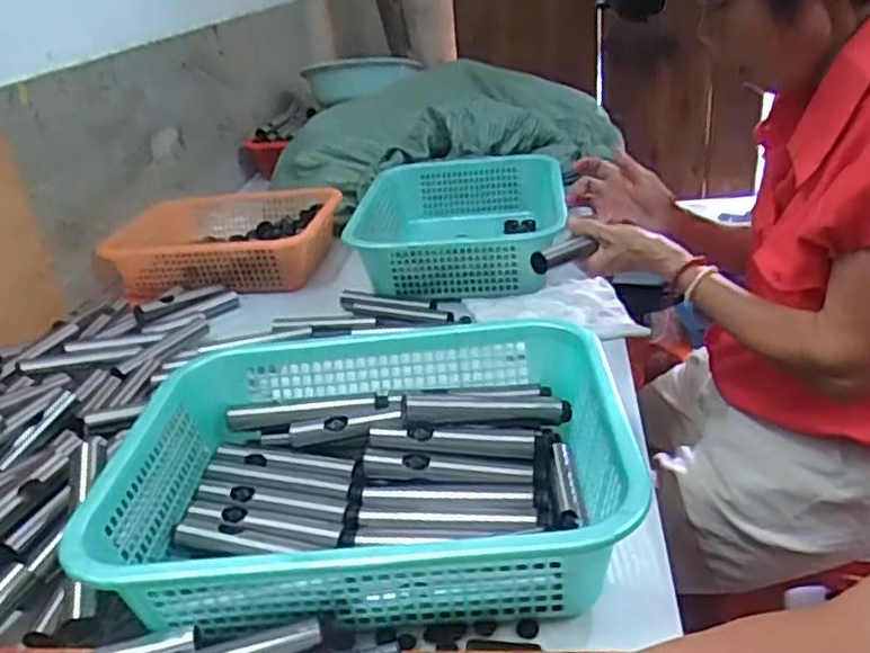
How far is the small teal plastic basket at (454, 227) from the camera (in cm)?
114.6
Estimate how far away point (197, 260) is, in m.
1.176
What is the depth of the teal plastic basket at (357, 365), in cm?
59.5
